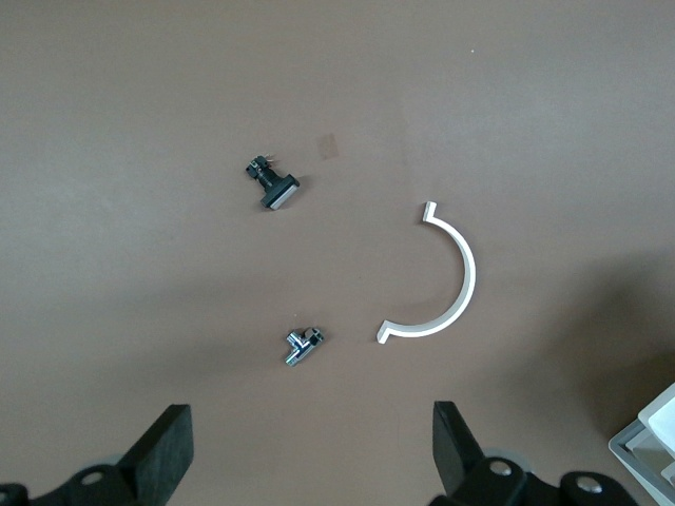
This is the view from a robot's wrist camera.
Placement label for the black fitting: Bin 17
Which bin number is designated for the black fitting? Bin 17
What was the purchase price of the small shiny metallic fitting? The photo cannot show that.
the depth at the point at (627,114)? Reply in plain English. Depth: 51.9 centimeters.
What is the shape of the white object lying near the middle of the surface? It is a curved arc resembling a half circle, with short bent ends.
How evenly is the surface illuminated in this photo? The lighting is soft but uneven, with a darker shadow toward the right side.
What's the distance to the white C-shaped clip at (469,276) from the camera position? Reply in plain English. 53.2 centimeters from the camera.
